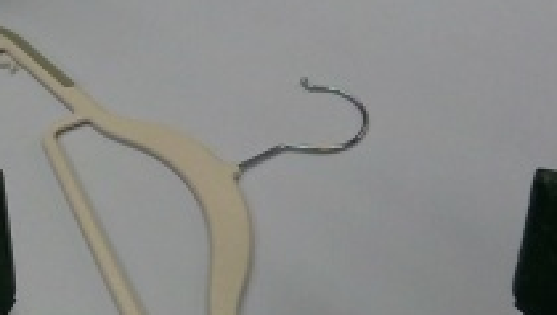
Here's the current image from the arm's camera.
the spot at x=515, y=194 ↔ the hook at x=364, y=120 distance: 7.7 cm
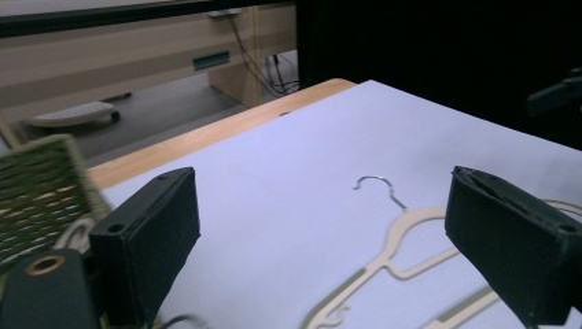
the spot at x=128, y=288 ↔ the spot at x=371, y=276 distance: 27.8 cm
